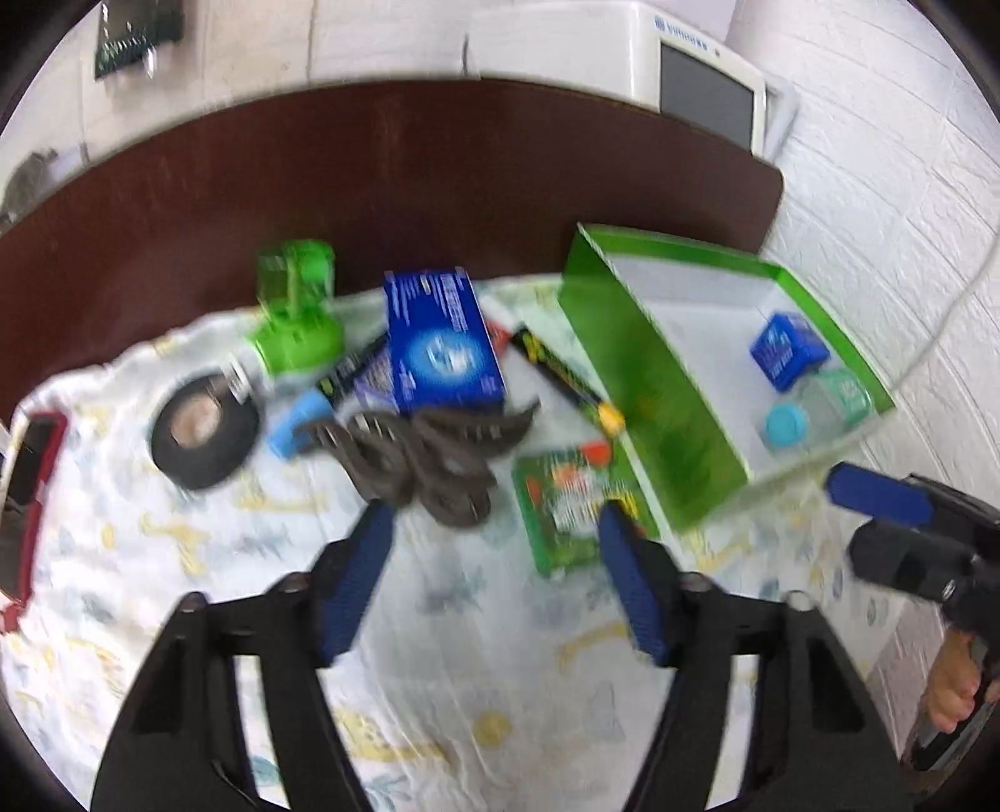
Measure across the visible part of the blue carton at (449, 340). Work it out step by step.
True size ≈ 5.6 cm
Endpoints: (387, 345), (489, 338)
Size in the image = √((489 − 387)² + (345 − 338)²) = 102 px
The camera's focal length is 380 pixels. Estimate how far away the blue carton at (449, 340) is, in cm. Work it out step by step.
Distance from the camera = focal length × true size / size in the image = 380 × 5.6 / 102 = 20.9 cm
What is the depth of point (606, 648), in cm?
14.8
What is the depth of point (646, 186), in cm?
24.8
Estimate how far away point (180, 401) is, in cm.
17.1
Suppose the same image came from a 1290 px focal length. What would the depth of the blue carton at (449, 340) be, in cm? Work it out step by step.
Distance from the camera = focal length × true size / size in the image = 1290 × 5.6 / 102 = 70.8 cm
